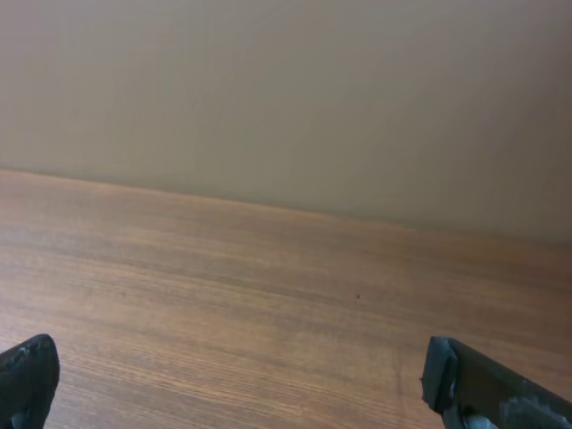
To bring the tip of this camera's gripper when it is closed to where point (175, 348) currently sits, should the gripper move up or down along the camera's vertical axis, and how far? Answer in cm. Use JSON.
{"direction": "down", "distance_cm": 8.6}

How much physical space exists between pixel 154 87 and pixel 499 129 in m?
0.514

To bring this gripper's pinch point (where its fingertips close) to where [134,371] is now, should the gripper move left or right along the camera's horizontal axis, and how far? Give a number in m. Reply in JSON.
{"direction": "left", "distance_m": 0.117}

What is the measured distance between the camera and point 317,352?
0.358 m

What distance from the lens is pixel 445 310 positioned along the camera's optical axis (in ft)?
1.432

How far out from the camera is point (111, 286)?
408 mm

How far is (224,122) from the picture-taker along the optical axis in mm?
607

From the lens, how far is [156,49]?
1.874 ft

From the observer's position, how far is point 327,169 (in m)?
0.621

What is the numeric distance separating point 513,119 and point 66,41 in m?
0.678

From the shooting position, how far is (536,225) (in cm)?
61.9

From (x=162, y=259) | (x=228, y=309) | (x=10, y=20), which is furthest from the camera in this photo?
(x=10, y=20)

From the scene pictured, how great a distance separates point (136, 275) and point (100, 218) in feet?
0.548

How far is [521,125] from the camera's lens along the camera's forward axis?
56.2 cm

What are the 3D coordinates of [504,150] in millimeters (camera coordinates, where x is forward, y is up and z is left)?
(579, 91, -309)

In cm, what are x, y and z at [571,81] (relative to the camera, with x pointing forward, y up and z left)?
(53.4, 17.2, -36.6)

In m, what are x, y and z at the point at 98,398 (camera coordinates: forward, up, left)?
(0.284, -0.142, 0.145)

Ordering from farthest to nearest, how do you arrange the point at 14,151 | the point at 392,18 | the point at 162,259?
the point at 14,151, the point at 392,18, the point at 162,259

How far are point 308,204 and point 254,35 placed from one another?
272 mm

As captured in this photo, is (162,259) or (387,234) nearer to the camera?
(162,259)

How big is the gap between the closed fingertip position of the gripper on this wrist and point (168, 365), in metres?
0.261

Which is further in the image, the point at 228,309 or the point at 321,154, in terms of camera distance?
the point at 321,154

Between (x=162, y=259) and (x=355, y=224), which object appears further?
(x=355, y=224)

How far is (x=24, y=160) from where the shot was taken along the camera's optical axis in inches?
26.82

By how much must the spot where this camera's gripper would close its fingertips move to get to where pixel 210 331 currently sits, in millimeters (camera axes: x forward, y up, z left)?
(270, -78, 63)

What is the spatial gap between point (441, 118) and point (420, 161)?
0.067 metres

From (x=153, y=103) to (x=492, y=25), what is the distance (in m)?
0.490
